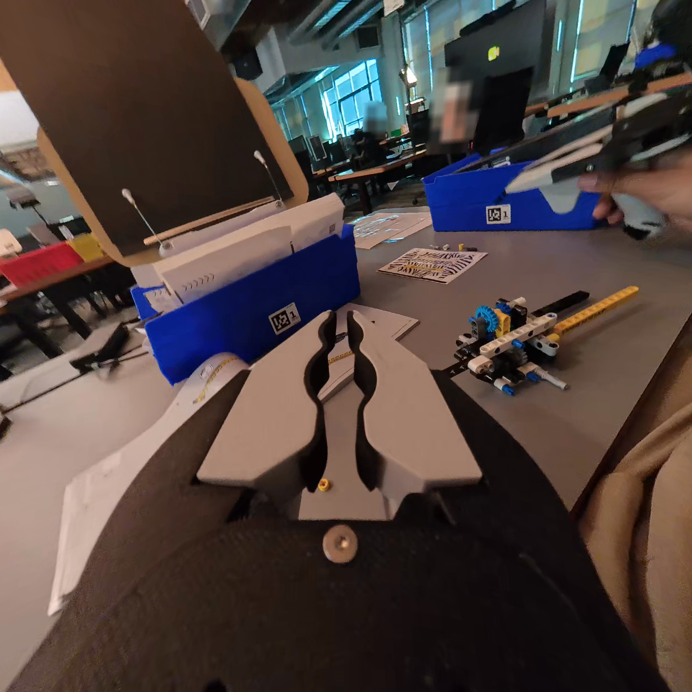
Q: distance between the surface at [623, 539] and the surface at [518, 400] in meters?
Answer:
roughly 0.10 metres
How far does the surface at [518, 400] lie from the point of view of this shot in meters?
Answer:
roughly 0.22 metres
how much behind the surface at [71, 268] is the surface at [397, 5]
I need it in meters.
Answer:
roughly 0.77 metres
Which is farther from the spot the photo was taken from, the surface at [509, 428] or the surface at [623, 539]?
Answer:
the surface at [509, 428]
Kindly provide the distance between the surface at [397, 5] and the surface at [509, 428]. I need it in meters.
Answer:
roughly 3.17 metres
